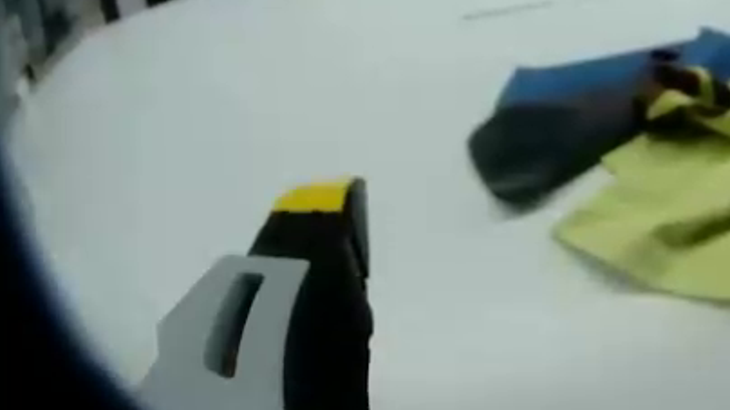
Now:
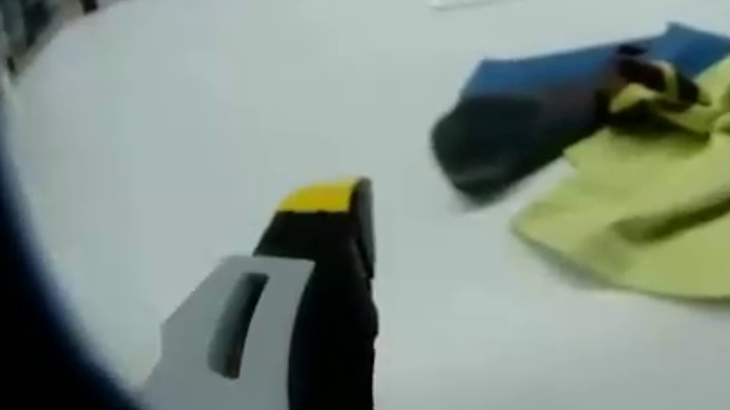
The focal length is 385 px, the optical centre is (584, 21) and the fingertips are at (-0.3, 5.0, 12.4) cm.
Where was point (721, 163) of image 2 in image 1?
out of view
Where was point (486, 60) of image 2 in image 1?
[521, 68]
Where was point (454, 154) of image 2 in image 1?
[492, 162]
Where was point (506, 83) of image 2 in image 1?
[542, 91]
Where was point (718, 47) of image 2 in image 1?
out of view
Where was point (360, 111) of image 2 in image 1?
[393, 120]
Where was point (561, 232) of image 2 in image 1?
[602, 239]
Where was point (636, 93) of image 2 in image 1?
[673, 99]
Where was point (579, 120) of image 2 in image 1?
[616, 127]
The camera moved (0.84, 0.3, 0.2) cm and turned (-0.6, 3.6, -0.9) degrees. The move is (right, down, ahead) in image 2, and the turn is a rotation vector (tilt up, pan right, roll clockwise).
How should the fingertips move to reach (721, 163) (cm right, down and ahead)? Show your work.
Match in image 1: out of view, so can't triangulate
Depth ≈ 24.5 cm
Right of the camera ≈ 9.6 cm
Down from the camera ≈ 10.0 cm
Offset = (right, down, depth) - fingertips = (9.6, 10.0, 24.5) - (-0.3, 5.0, 12.4) = (9.9, 5.0, 12.1) cm
Between the fingers? no
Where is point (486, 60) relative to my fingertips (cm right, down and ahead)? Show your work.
Match in image 1: (521, 68)
Lens distortion: small
Without the rotation = (521, 68) rotated by (0.6, -3.6, 0.9) degrees = (495, 63)
Disparity in x = 495 - 486 = 9 px, too small to triangulate
Depth ≈ 36.3 cm
Right of the camera ≈ -9.5 cm
Down from the camera ≈ 3.8 cm
Offset = (right, down, depth) - fingertips = (-9.5, 3.8, 36.3) - (-0.3, 5.0, 12.4) = (-9.2, -1.2, 23.9) cm
Between the fingers? no
